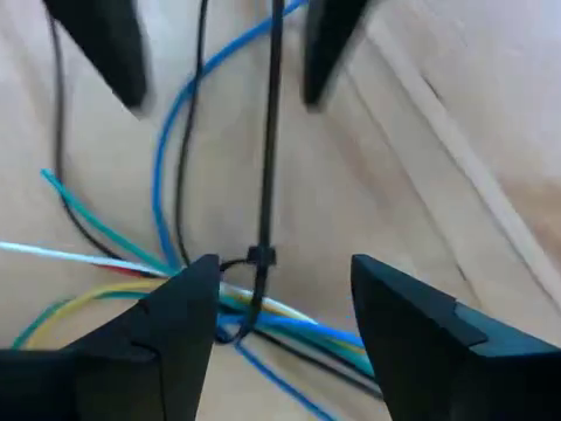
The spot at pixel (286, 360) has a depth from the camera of 0.127 meters.
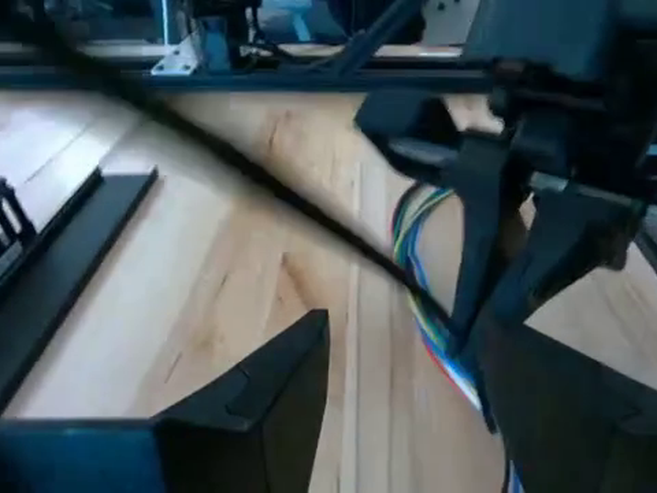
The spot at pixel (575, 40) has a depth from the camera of 0.125 meters.
